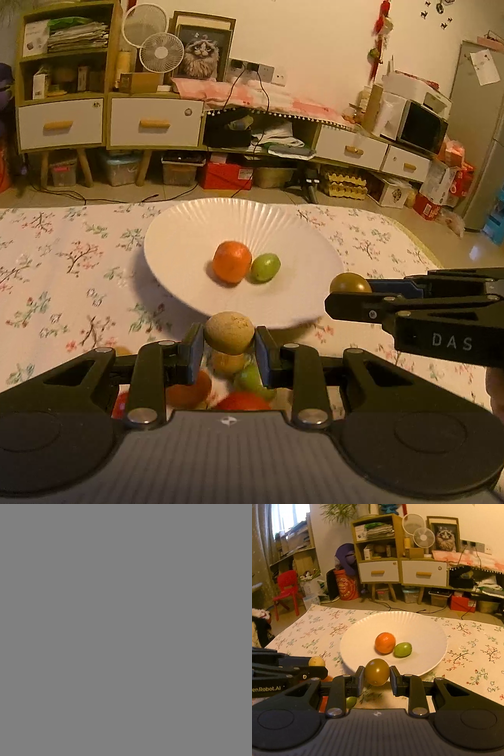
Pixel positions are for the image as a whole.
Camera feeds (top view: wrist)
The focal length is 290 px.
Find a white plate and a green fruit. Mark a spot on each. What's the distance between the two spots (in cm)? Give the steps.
White plate: at (175, 248), depth ≈ 29.5 cm
Green fruit: at (265, 266), depth ≈ 29.8 cm
Offset in the image plane ≈ 9.5 cm
Depth offset = 29.8 - 29.5 = 0.3 cm
Straight-line distance = sqrt(offset in the image plane^2 + depth offset^2) = sqrt(9.5^2 + 0.3^2) = 9.5 cm
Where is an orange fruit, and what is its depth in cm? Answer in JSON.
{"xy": [232, 261], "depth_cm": 28.0}
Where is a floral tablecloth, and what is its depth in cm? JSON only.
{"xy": [23, 280], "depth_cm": 25.2}
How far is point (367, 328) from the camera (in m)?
0.281
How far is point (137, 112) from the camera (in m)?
0.953
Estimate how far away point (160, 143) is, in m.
1.061
